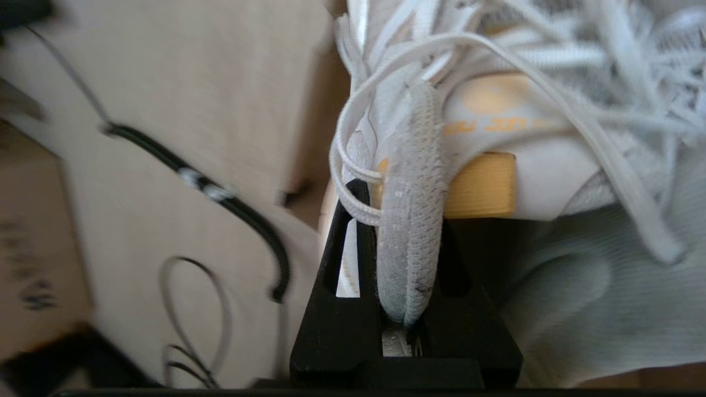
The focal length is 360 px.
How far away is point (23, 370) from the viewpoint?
84.6 centimetres

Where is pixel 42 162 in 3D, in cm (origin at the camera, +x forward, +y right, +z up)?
(68.7, -61.2, 7.2)

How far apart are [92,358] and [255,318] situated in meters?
0.70

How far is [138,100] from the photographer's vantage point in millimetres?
479

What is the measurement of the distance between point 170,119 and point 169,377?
683 mm

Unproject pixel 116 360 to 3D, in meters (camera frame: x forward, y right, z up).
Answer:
(0.935, -0.635, -0.431)

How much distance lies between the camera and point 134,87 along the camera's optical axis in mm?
472

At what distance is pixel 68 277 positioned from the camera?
0.84m

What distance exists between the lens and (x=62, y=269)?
821mm

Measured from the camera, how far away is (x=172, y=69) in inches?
16.60

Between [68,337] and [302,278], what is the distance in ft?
2.88

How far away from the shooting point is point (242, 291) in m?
0.54

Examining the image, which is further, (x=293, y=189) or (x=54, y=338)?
(x=54, y=338)

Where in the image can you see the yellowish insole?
(480,193)

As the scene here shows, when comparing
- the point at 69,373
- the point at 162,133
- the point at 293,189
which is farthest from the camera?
the point at 69,373

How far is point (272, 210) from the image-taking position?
432 millimetres

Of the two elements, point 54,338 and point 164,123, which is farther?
point 54,338

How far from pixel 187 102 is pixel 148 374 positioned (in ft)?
2.68
